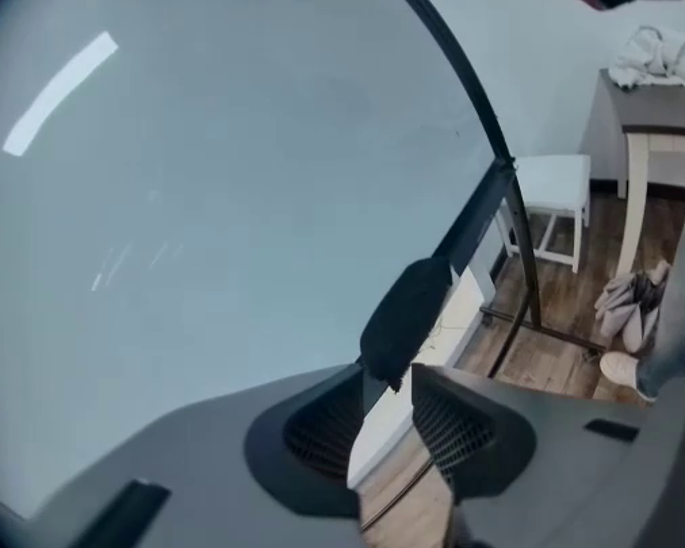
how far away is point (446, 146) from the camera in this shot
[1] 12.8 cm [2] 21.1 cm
2
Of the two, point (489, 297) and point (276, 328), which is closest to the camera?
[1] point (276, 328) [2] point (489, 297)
1
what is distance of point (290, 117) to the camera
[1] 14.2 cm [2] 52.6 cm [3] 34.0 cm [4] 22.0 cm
1
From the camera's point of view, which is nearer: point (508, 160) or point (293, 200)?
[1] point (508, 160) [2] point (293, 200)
2
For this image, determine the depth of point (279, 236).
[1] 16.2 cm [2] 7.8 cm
1
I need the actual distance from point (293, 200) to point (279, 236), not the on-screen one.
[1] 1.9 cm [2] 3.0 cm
2
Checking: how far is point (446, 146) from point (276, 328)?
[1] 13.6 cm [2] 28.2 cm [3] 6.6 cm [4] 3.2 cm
2
